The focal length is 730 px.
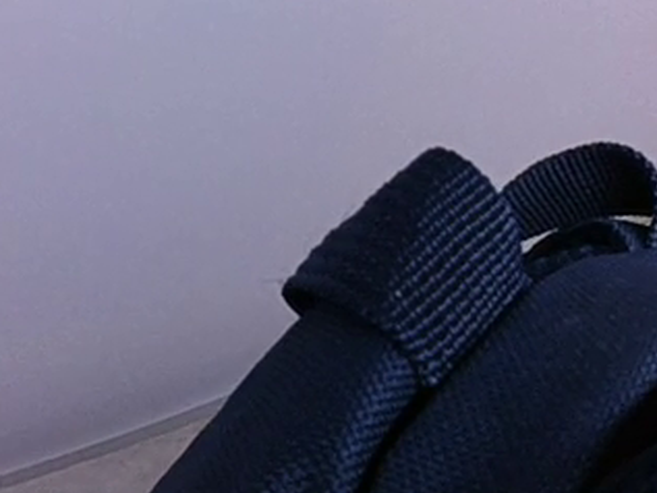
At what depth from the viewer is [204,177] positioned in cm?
58.8

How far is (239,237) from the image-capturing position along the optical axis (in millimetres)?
628

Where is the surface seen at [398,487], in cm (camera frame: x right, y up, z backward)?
(0.6, -2.3, -6.6)

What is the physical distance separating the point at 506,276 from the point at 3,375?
590 millimetres

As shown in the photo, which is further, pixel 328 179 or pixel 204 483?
pixel 328 179

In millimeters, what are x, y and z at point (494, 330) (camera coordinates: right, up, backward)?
(17, -9, -76)

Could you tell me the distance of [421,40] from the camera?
629 mm

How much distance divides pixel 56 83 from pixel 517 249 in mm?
487

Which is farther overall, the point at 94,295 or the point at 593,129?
the point at 593,129

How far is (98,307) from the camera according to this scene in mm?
595

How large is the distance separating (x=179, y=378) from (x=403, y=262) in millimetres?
615

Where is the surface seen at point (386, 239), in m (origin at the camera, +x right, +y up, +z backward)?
(0.006, 0.001, -0.080)

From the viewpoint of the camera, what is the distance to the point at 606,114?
782mm

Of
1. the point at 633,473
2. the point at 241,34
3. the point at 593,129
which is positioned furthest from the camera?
the point at 593,129

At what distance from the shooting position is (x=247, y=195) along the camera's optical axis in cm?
61.5

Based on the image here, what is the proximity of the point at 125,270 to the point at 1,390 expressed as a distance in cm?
15.7

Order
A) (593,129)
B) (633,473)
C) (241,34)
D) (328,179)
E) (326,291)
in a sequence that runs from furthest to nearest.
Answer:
(593,129) > (328,179) > (241,34) > (326,291) > (633,473)

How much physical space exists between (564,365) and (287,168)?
56.3cm

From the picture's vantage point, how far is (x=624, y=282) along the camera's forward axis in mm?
72

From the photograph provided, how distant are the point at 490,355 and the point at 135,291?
560 millimetres

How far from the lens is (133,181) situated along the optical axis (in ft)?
1.840

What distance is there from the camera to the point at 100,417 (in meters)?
0.641
